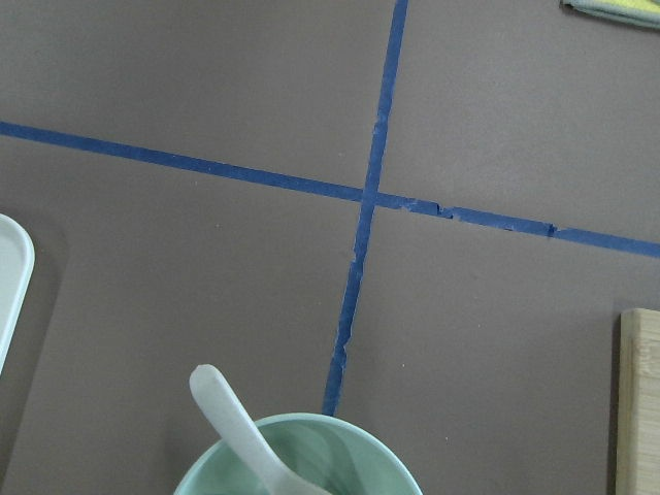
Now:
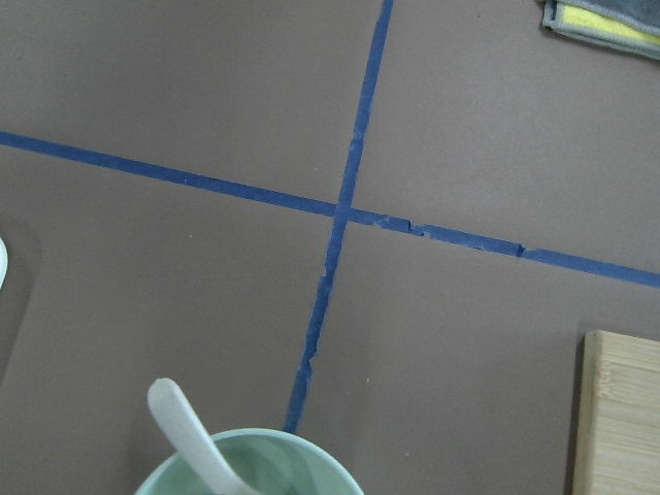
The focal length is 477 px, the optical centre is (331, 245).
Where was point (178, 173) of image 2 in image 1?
[202, 163]
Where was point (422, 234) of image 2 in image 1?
[451, 217]
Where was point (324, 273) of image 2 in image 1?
[354, 259]
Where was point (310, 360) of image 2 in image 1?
[344, 346]
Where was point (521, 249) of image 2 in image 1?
[552, 229]
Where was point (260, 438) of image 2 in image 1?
[301, 425]
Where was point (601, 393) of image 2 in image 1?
[642, 371]
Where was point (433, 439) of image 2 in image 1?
[472, 423]
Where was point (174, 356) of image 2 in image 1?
[206, 346]
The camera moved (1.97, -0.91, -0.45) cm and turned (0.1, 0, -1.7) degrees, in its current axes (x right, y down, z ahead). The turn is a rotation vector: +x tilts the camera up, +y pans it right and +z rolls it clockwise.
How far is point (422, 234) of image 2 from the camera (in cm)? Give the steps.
Same point in image 1: (451, 217)
Lens distortion: small
With the camera's turn undone = (451, 217) rotated by (-0.1, 0, 1.7) degrees = (452, 221)
Parallax in x = 452 - 422 = 30 px
Pixels from centre = 452 - 331 = 121 px
Depth = (focal length * move right - pixels from centre * move ahead) / parallax = (477 * 1.97 - 121 * (-0.45)) / 30 = (939.69 - (-54.45)) / 30 = 994.14 / 30 = 33.1 cm
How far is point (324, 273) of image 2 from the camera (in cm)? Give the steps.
Same point in image 1: (354, 259)
Lens distortion: small
With the camera's turn undone = (354, 259) rotated by (-0.1, 0, 1.7) degrees = (354, 261)
Parallax in x = 354 - 324 = 30 px
Pixels from centre = 354 - 331 = 23 px
Depth = (focal length * move right - pixels from centre * move ahead) / parallax = (477 * 1.97 - 23 * (-0.45)) / 30 = (939.69 - (-10.35)) / 30 = 950.04 / 30 = 31.7 cm
